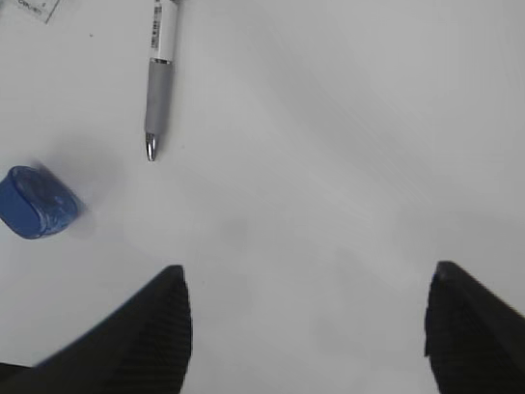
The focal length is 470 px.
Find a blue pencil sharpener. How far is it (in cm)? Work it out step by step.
Position in the image: (40, 206)
Edges: (7, 176), (61, 230)
Apparent size = √((61 - 7)² + (230 - 176)²) = 76 px
True size ≈ 3.8 cm
Distance from the camera = focal length × true size / apparent size = 470 × 3.8 / 76 = 23.5 cm
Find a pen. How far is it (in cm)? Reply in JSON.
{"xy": [161, 72], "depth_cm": 25.6}
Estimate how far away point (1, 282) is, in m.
0.28
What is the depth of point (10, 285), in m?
0.28
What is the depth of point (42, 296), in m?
0.29
